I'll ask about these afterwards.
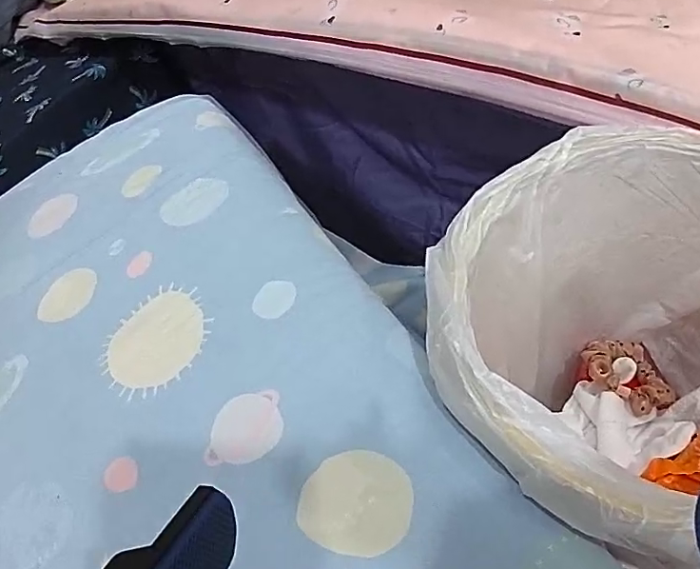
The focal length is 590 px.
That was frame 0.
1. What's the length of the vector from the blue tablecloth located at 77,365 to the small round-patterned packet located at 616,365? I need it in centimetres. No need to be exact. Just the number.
34
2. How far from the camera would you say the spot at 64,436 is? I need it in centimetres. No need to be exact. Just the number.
27
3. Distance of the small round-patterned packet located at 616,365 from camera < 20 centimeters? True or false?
False.
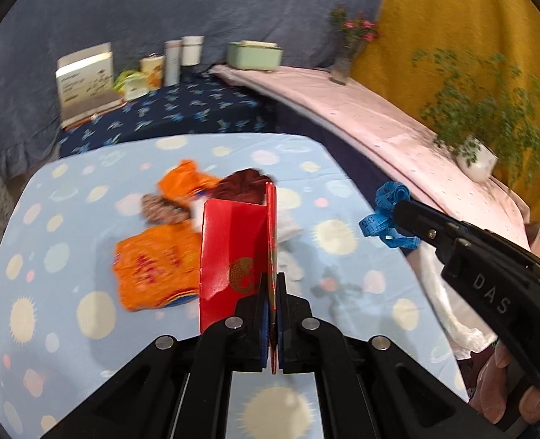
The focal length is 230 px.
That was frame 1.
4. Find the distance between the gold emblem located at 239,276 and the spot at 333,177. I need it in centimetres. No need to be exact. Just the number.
33
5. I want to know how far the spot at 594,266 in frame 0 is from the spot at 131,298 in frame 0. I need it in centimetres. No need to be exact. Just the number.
30
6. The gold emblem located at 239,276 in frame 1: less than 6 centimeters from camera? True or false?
False.
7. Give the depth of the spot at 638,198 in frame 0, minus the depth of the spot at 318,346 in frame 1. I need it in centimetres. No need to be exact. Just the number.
27
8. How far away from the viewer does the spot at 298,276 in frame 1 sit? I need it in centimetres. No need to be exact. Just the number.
25
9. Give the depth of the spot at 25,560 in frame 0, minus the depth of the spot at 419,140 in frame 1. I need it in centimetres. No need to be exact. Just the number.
-39
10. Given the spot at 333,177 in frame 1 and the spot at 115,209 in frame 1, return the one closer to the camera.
spot at 115,209 in frame 1
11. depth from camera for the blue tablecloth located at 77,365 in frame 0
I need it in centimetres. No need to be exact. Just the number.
31
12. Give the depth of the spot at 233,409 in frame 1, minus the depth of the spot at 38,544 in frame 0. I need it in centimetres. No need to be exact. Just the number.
-9
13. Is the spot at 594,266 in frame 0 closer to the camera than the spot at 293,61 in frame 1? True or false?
True.
